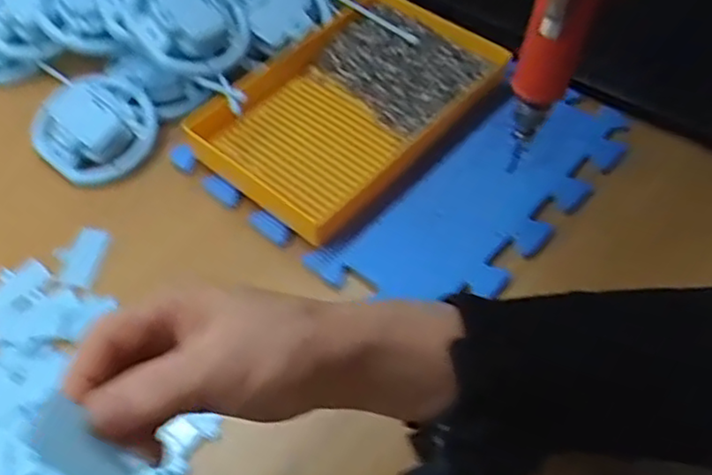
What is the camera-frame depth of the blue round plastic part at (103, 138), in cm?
58.1
